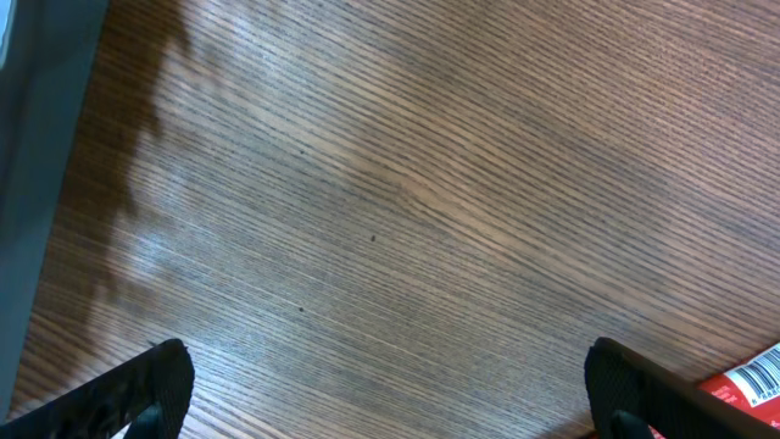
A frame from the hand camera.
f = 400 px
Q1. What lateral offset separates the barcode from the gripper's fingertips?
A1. right by 14.8 centimetres

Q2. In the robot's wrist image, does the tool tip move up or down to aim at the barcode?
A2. down

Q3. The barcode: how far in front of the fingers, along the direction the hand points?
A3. approx. 4.4 centimetres

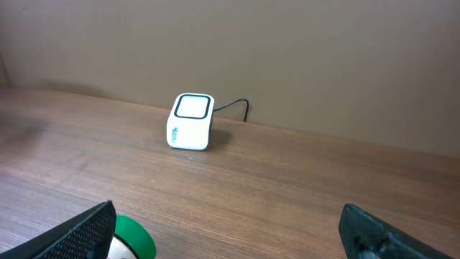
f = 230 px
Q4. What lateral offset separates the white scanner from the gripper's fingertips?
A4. left by 8.2 centimetres

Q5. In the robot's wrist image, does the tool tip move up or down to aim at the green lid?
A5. down

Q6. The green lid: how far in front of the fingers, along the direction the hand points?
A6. approx. 9.3 centimetres

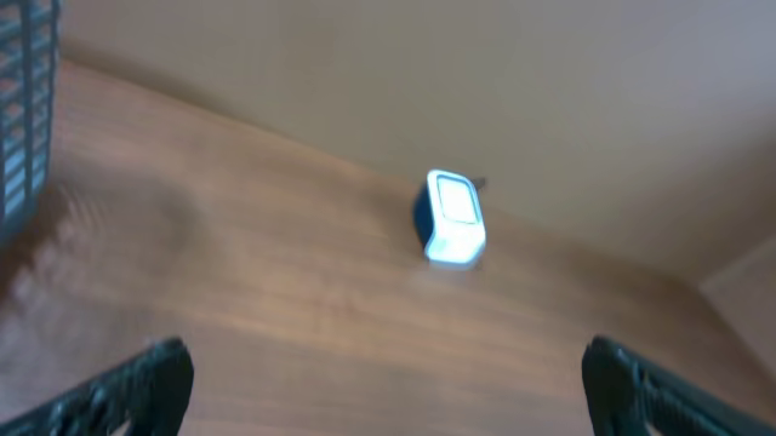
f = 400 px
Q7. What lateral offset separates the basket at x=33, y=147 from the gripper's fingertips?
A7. left by 29.7 centimetres

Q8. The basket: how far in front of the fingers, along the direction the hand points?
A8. approx. 24.6 centimetres

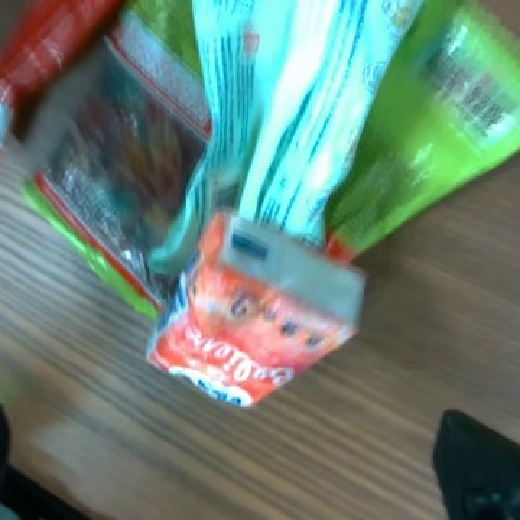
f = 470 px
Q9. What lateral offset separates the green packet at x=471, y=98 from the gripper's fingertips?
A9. right by 8.0 centimetres

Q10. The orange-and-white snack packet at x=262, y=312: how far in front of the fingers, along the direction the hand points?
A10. approx. 4.4 centimetres

